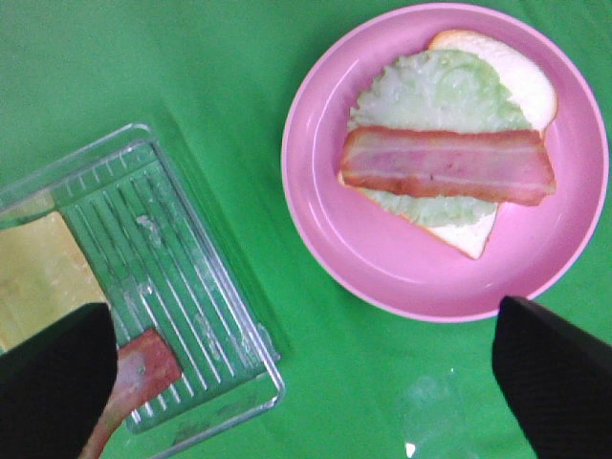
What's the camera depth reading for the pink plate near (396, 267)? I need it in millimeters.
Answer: Approx. 329 mm
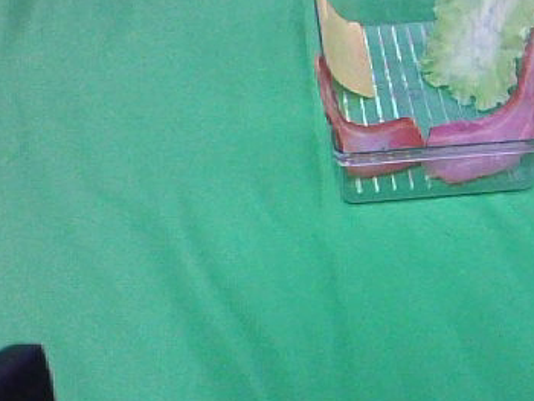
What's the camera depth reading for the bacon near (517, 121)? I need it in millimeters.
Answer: Approx. 471 mm
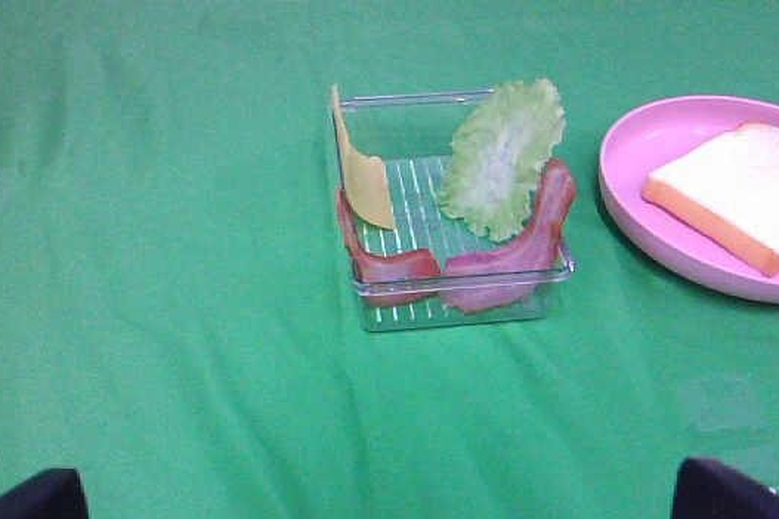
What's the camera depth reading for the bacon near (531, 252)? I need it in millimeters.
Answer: Approx. 472 mm
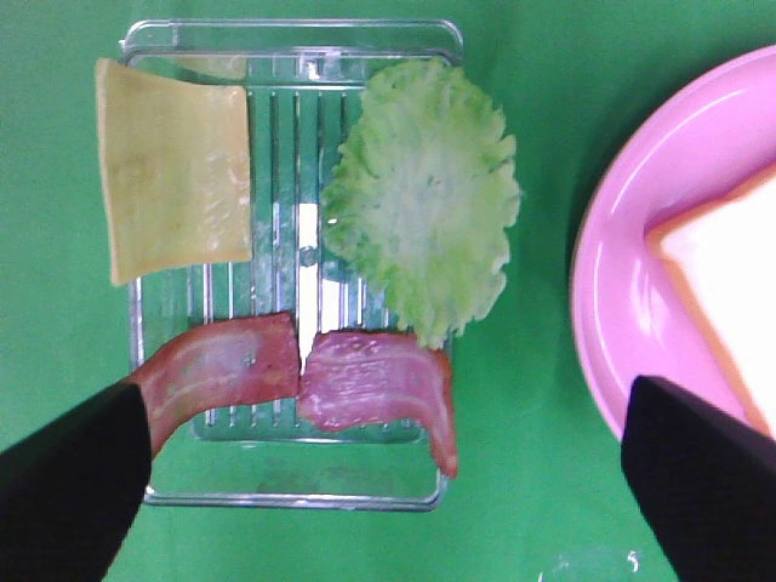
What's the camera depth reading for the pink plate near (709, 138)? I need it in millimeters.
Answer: Approx. 272 mm
